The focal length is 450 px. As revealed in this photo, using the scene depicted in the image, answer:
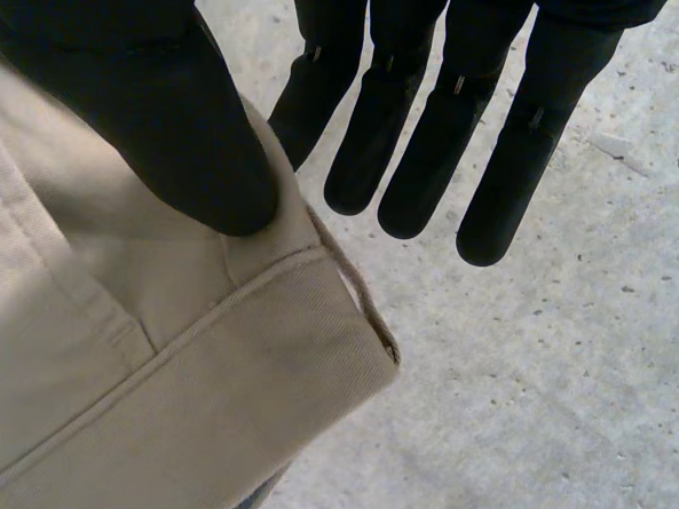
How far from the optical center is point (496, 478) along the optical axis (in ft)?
1.541

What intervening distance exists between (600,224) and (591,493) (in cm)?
27.6

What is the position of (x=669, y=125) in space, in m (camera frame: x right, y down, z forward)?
(0.333, -0.131, 0.450)

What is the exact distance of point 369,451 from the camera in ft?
1.610

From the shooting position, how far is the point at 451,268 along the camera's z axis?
491 millimetres

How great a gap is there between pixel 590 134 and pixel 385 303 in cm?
27.9

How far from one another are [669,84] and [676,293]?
0.694 ft

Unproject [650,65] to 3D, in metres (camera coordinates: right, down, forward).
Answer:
(0.317, -0.192, 0.453)

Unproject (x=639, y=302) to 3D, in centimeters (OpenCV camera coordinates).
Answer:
(30.5, 4.9, 45.4)

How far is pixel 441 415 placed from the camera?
483 mm

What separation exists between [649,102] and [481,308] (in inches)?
10.63

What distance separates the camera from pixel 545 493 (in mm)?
463

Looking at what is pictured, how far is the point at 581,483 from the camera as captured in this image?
1.504 feet

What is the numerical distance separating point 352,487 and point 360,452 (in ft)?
0.127

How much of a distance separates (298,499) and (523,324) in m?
0.310

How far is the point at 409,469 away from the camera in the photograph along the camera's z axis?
1.584 ft

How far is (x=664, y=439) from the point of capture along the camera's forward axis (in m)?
0.448

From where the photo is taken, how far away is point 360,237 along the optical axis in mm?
515
